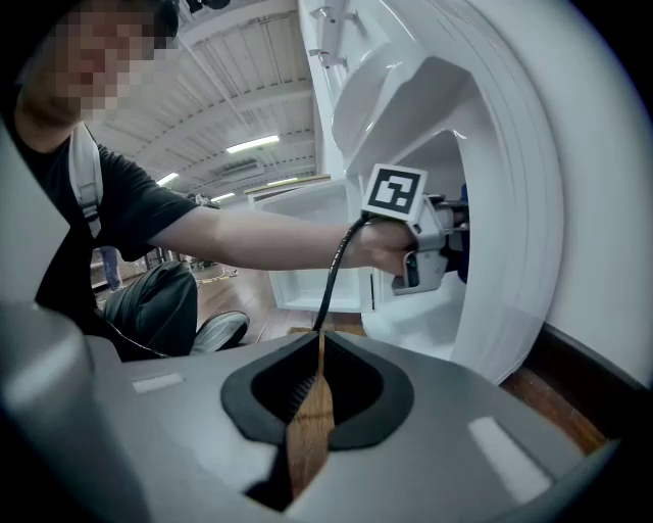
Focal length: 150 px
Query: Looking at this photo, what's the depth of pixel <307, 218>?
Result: About 43.0 cm.
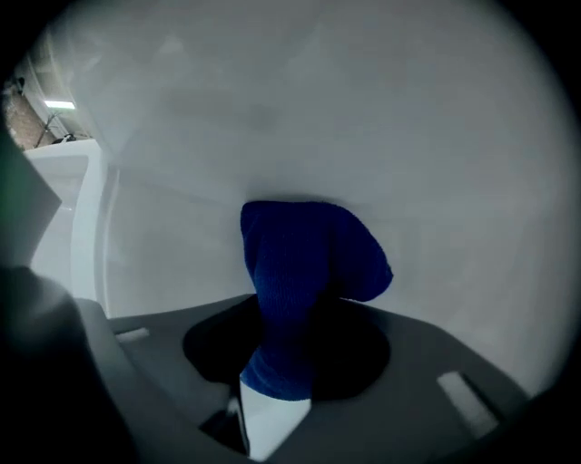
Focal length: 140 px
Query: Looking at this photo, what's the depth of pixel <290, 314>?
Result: About 7.2 cm.
